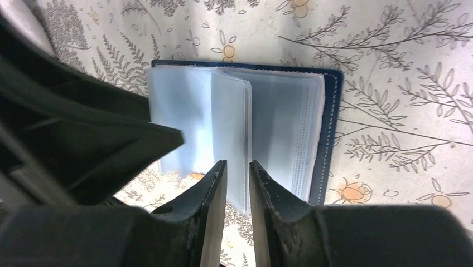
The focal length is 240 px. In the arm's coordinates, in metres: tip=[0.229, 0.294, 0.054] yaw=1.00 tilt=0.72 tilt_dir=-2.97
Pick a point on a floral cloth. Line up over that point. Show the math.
Floral cloth: at (395, 43)
Going straight down, the gripper lands at: (265, 144)
Gap right in the image ~ 0.071 m
Gap up in the image ~ 0.071 m
Image right, in the arm's axes = (cos(yaw), sin(yaw)) = (cos(1.00), sin(1.00)) = (0.540, 0.841)
Image up, in the arm's axes = (-sin(yaw), cos(yaw)) = (-0.841, 0.540)
Move = gap right * image right + gap up * image up = 0.071 * (0.540, 0.841) + 0.071 * (-0.841, 0.540) = (-0.021, 0.098) m
Target = tip + move = (0.229, 0.294) + (-0.021, 0.098) = (0.208, 0.392) m
Length of the move = sqrt((-0.021)**2 + 0.098**2) = 0.100 m
Lined up already (within 0.02 m)? 0.100 >= 0.02, so no
